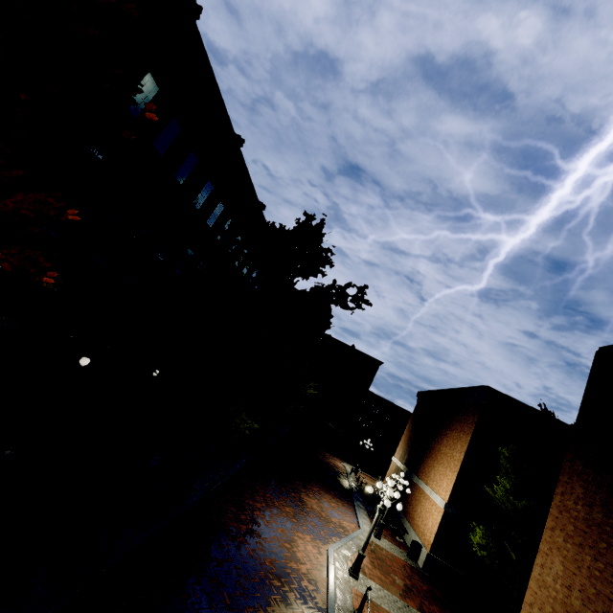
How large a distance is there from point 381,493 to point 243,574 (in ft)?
19.7

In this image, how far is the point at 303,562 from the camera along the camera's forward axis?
436 inches

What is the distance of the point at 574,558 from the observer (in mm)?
8867

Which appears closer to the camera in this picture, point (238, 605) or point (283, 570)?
point (238, 605)

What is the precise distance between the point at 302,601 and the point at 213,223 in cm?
1572

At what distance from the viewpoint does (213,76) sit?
10984mm

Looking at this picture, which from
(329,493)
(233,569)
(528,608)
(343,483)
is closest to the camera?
(233,569)

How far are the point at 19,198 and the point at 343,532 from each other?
18.6 metres

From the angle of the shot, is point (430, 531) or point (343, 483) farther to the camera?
point (343, 483)

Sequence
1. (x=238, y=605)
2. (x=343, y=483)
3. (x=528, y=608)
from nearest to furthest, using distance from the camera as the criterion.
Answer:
(x=238, y=605) < (x=528, y=608) < (x=343, y=483)

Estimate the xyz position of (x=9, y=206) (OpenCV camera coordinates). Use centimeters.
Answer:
(-255, -86, 263)

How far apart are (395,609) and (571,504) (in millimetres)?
7061

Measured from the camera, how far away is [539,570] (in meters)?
9.73

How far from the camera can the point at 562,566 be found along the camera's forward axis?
9078 millimetres

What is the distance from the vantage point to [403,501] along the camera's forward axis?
2281 centimetres

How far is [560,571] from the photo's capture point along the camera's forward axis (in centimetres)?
907

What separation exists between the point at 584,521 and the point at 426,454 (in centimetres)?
1448

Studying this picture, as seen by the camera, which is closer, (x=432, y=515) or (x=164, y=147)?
(x=164, y=147)

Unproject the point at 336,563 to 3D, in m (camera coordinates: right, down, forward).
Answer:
(1.17, 10.01, 11.93)

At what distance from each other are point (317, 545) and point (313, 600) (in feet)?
12.0

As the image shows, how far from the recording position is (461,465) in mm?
17359

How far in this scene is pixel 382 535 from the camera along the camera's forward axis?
58.7ft

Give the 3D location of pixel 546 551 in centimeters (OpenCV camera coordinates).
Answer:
(769, 784, 982)
